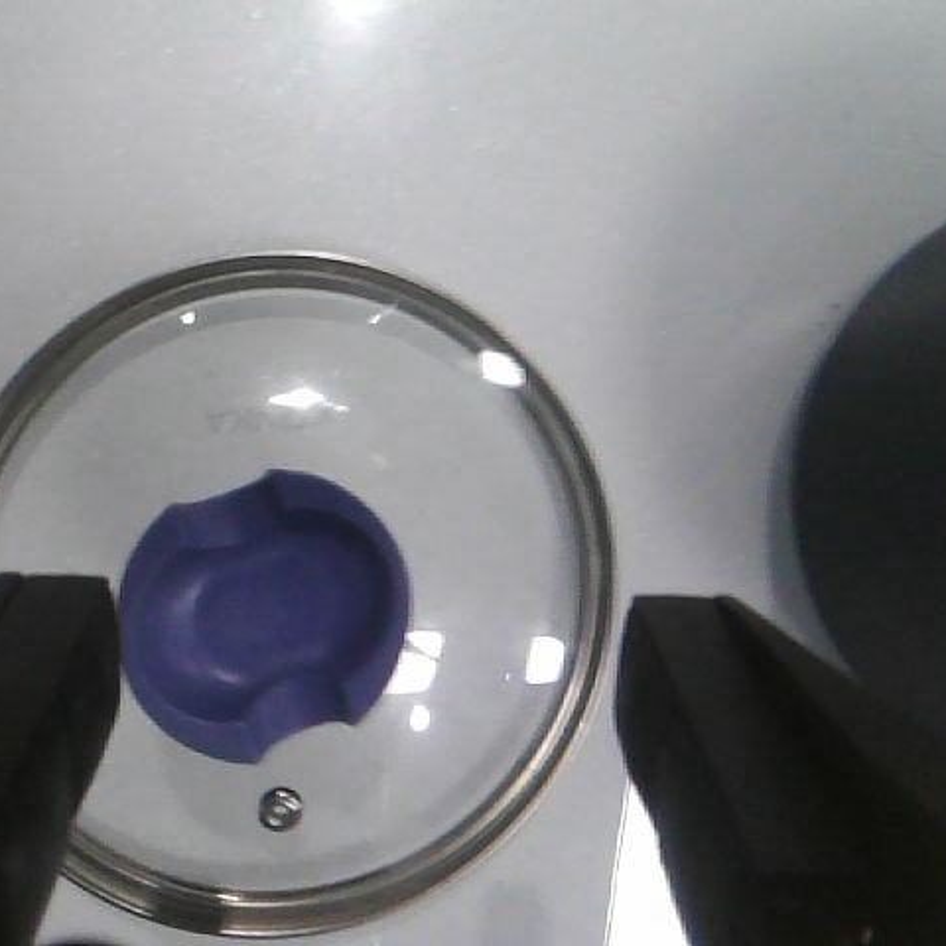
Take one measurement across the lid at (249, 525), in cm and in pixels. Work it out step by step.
Real size ≈ 17.0 cm
Opposite edges: (120, 296), (448, 875)
Size in the image = √((448 − 120)² + (875 − 296)²) = 665 px
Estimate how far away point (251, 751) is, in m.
0.194
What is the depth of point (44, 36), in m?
0.254
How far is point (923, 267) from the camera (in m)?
0.231
